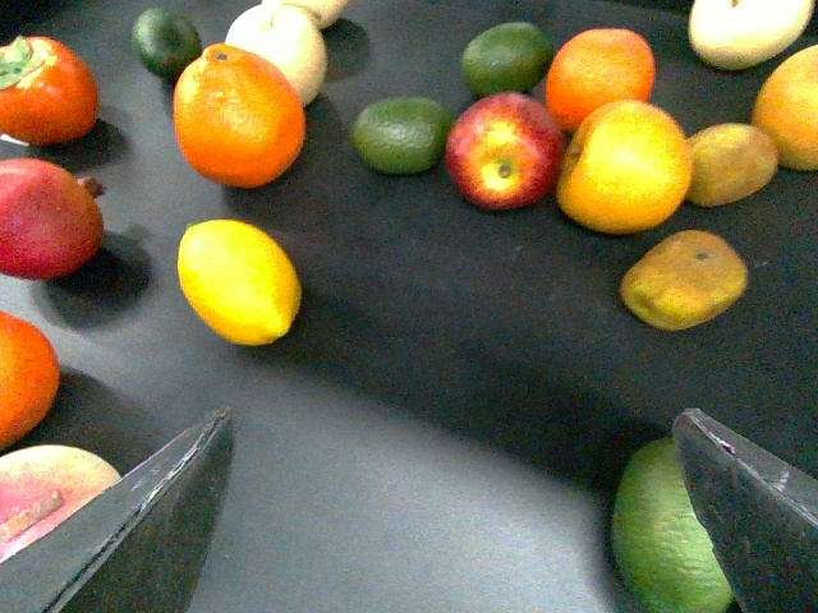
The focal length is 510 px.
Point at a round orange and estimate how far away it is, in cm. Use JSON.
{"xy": [239, 113], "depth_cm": 34.0}
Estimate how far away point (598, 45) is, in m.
0.370
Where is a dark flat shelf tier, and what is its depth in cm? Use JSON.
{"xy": [422, 535], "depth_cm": 26.0}
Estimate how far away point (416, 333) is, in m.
0.327
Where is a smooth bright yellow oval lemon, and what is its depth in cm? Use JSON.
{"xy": [239, 280], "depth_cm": 28.7}
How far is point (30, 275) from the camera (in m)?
0.330
